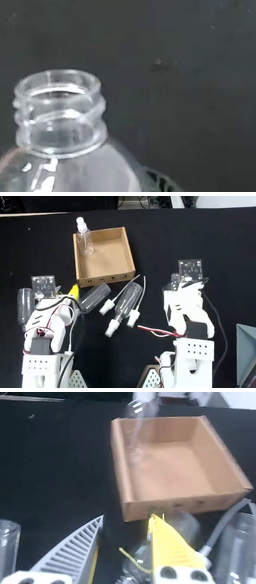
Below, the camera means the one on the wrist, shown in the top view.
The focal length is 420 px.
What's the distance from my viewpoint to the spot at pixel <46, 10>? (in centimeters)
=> 26.7 centimeters
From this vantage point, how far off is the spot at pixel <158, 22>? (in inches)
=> 10.9 inches
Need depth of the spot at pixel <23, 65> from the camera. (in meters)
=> 0.248 meters
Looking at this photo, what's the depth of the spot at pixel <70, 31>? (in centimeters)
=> 26.4 centimeters
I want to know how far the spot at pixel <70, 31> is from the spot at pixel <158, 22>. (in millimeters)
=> 57 millimeters
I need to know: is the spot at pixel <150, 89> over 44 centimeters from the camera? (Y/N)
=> N
